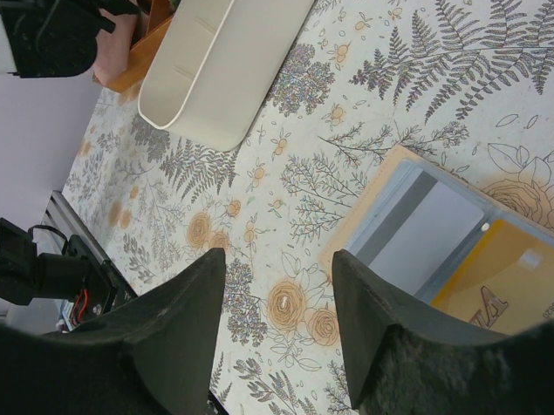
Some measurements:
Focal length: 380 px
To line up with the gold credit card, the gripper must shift right.
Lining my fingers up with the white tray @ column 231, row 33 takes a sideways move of 41 millimeters to the left.
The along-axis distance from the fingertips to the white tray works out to 241 millimeters.
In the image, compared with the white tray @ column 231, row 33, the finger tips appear lower.
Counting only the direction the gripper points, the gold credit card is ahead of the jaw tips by 12 millimeters.
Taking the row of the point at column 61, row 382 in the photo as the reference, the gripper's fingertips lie above it.
